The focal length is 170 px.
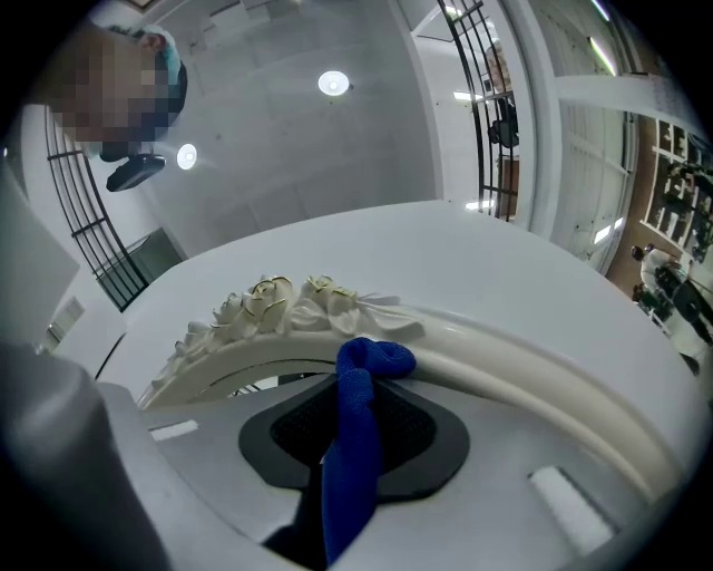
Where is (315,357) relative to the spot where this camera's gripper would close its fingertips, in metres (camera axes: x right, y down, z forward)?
(-0.028, 0.006, 0.032)

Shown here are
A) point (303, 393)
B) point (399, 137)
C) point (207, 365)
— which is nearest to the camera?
point (303, 393)

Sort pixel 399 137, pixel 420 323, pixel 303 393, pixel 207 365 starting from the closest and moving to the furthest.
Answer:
pixel 303 393
pixel 420 323
pixel 207 365
pixel 399 137

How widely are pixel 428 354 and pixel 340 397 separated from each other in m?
0.058

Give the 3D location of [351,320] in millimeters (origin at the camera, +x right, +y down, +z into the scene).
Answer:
(-3, 23, 124)

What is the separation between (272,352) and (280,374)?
33mm

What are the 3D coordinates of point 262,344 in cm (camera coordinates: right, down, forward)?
(-8.7, 5.1, 14.1)

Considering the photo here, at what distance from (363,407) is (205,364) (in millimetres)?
172

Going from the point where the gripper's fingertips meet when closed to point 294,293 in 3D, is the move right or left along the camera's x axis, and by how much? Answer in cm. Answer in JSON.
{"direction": "left", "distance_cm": 5.0}

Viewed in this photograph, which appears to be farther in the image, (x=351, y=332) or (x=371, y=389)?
(x=351, y=332)

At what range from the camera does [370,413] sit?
8.1cm

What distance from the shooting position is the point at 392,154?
9.270ft

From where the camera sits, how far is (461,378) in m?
0.079

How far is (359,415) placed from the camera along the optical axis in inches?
3.10

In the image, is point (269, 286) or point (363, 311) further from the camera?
point (269, 286)

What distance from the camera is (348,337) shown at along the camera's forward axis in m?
0.119

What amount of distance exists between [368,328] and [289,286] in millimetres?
91

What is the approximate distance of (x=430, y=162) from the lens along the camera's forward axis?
9.706ft

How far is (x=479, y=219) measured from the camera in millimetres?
354

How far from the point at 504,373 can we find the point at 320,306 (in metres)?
0.133

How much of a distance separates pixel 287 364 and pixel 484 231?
0.411 metres

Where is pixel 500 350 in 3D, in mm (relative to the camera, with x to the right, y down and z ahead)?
(83, 35, 76)

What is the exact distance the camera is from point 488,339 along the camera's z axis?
0.083m

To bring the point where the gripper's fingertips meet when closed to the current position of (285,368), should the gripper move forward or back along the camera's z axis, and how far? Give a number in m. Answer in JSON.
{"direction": "forward", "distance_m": 0.049}

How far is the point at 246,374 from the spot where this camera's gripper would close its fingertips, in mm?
129

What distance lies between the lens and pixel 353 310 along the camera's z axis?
5.02 inches
